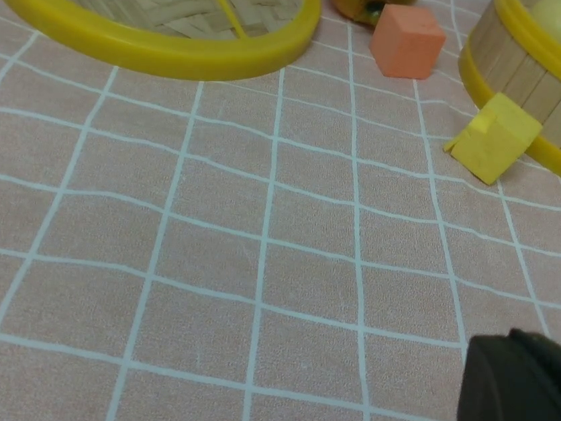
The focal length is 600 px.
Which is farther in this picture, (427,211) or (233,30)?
(233,30)

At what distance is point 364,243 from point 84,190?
136mm

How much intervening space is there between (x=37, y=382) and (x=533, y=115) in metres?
0.338

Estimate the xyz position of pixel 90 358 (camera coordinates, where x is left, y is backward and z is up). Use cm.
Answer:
(6.9, -21.9, -5.4)

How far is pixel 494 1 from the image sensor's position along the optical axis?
1.439 feet

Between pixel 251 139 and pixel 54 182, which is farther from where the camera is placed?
pixel 251 139

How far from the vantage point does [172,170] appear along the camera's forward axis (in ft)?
0.987

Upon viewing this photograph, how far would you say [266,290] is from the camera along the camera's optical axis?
26.5 centimetres

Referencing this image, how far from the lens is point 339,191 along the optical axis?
0.328 m

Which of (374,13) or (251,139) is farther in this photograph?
(374,13)

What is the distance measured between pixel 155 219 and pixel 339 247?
90mm

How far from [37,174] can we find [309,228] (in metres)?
0.129

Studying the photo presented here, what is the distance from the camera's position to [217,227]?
282mm

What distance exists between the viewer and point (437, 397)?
0.251m

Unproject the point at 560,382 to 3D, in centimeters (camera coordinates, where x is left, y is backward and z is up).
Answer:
(-4.5, -9.7, -2.8)

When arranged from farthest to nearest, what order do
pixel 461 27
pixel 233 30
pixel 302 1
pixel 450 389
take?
pixel 461 27 → pixel 302 1 → pixel 233 30 → pixel 450 389

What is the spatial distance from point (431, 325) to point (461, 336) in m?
0.015

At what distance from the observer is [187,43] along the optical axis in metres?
0.352

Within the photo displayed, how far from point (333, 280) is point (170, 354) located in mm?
87

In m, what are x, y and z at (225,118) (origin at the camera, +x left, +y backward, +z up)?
(0.031, -0.343, 0.052)

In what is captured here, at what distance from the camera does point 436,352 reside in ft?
0.880

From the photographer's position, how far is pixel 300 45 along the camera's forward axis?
15.80 inches

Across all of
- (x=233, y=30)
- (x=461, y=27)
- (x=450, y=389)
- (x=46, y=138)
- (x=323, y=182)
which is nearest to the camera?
(x=450, y=389)
